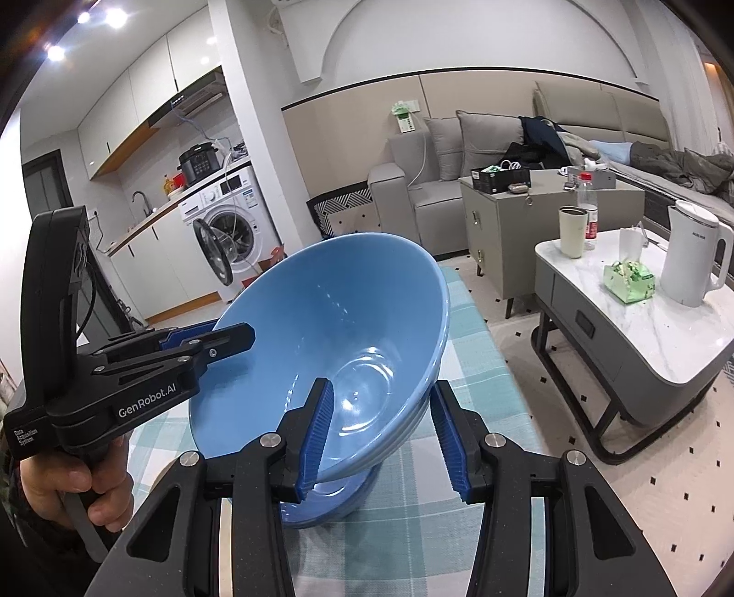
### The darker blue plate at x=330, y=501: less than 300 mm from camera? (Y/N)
Y.

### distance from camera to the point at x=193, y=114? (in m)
Close to 1.468 m.

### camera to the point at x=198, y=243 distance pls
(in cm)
About 164.6 cm.

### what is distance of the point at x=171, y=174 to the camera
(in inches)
I'd say 68.9 in.

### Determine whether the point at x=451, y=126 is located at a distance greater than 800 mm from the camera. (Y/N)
Y.

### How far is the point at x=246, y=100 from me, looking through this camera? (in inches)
Roughly 43.9 in from the viewpoint.

